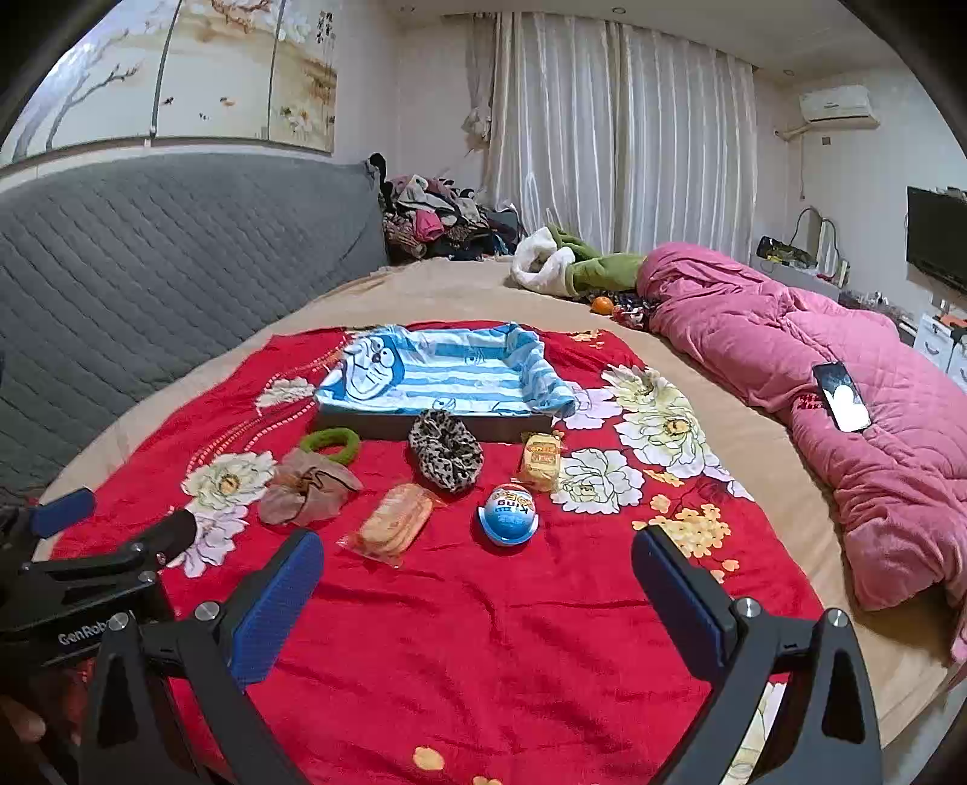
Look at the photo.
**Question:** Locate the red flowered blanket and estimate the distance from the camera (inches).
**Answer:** (484, 634), 9in

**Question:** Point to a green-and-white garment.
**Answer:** (575, 266)

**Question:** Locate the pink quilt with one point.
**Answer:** (770, 354)

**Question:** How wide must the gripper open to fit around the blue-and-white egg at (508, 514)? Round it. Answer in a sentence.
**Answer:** The breadth of the blue-and-white egg at (508, 514) is about 2in.

